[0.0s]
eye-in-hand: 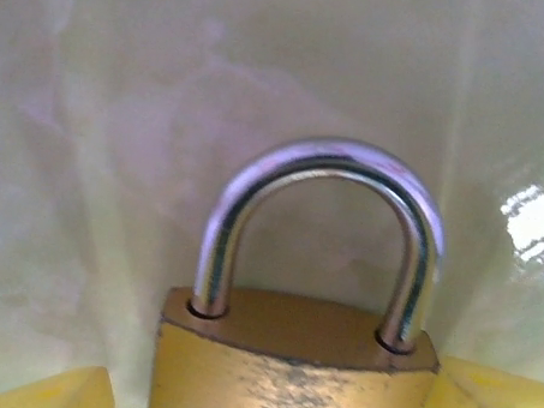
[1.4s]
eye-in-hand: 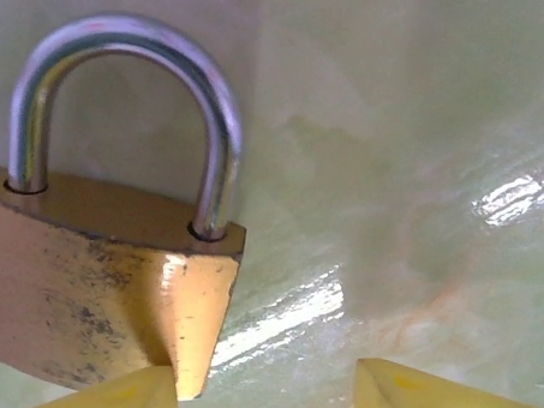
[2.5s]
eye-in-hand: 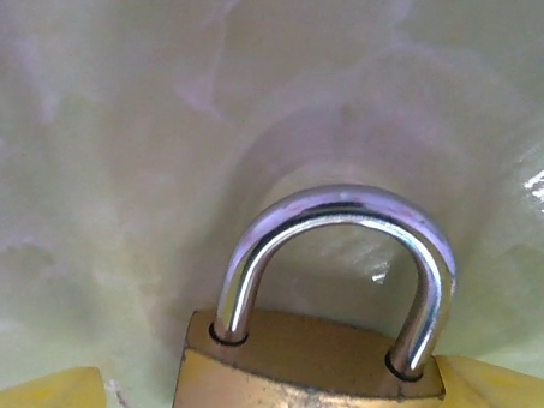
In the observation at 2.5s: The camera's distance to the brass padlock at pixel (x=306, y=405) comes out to 3.1 inches.
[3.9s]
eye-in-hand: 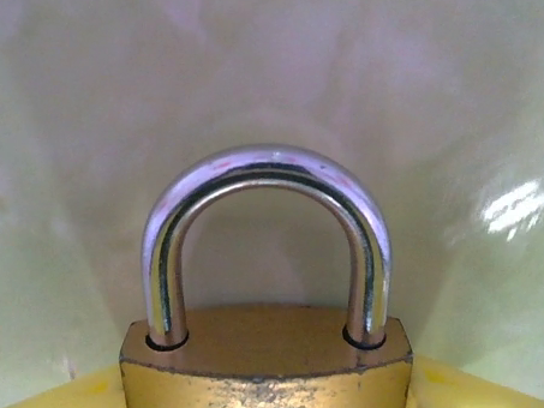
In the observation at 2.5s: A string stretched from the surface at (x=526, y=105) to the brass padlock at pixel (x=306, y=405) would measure 2.3 inches.
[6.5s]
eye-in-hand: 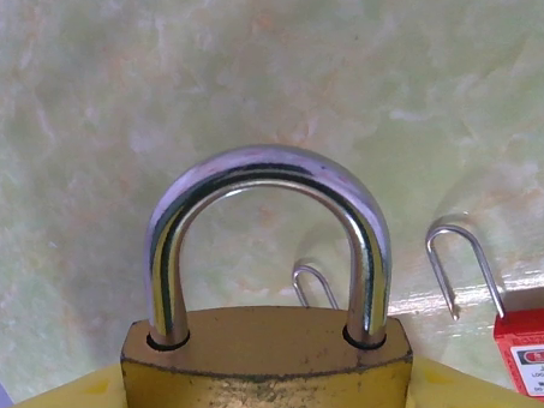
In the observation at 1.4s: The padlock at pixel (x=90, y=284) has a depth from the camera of 3.2 inches.
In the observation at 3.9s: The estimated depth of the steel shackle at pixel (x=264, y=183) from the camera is 2.6 inches.
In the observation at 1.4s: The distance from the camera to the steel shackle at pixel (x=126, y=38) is 2.8 inches.
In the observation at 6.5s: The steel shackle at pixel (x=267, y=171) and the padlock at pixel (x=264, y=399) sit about 1.4 inches from each other.
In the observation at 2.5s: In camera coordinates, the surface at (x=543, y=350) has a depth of 3.7 inches.
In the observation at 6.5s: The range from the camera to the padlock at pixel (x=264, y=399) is 2.8 inches.
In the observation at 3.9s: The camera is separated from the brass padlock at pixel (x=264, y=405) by 2.8 inches.
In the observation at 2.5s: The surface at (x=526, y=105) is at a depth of 2.8 inches.
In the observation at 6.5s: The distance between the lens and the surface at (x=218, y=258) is 13.4 inches.
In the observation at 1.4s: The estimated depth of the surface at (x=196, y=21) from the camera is 3.0 inches.
